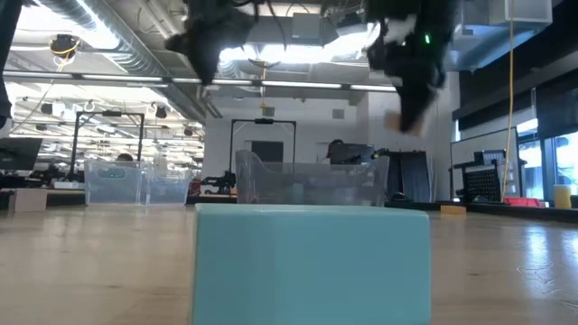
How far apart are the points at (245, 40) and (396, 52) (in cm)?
26.5
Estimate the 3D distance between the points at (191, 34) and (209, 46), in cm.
4.6
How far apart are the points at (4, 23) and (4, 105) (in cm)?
10.9
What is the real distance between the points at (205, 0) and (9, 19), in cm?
26.7
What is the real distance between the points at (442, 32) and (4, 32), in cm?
59.7
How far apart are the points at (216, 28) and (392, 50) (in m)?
0.271
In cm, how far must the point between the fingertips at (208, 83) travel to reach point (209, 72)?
2.0
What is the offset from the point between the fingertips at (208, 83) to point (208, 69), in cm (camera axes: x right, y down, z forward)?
0.4, -1.8, -1.6
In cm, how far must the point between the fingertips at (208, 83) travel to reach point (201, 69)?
2.7
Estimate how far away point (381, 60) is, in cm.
45.0
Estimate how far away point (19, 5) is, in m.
0.419
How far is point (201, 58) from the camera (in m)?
0.476
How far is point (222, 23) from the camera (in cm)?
46.0
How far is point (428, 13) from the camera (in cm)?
40.5
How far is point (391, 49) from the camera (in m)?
0.431
